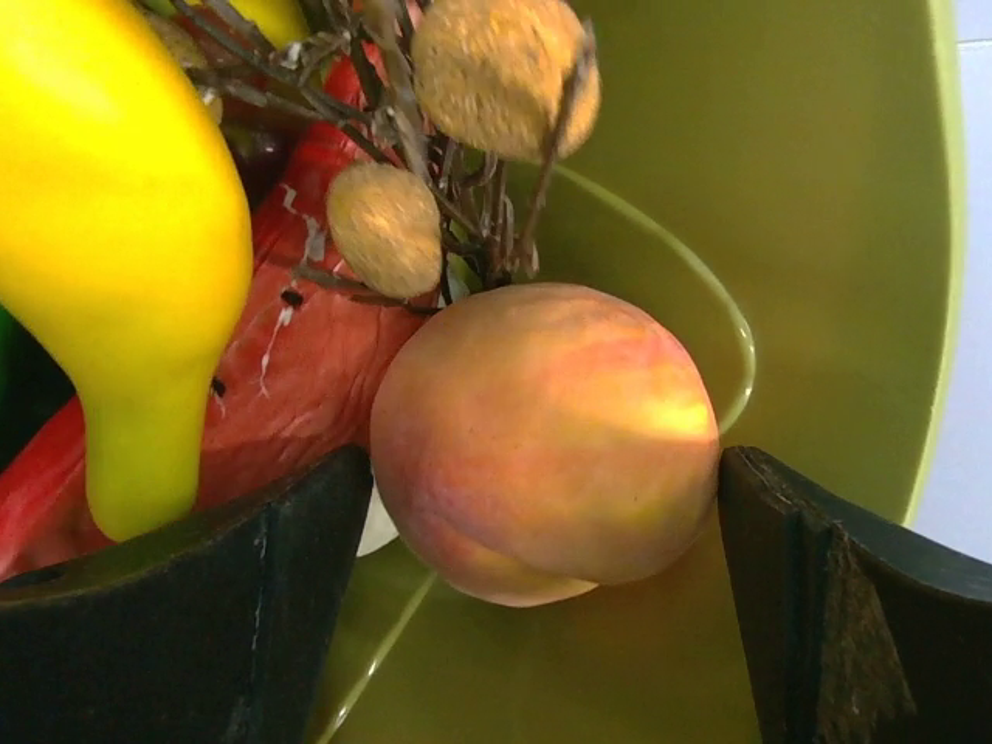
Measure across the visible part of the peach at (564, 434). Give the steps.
True size ≈ 6.8 cm
Opposite edges: (376, 483), (708, 398)
Apparent size = √((708 − 376)² + (483 − 398)²) = 343 px
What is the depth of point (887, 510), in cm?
13.9
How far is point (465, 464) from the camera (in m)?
0.120
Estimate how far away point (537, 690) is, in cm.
16.3
